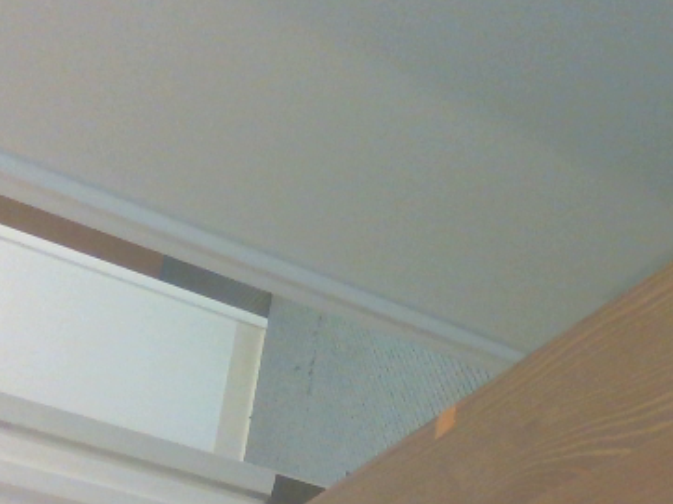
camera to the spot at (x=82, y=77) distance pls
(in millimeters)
936 millimetres
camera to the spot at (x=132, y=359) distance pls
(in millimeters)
3621 millimetres
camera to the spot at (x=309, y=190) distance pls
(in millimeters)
1018 millimetres
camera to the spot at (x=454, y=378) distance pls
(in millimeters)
2444 millimetres
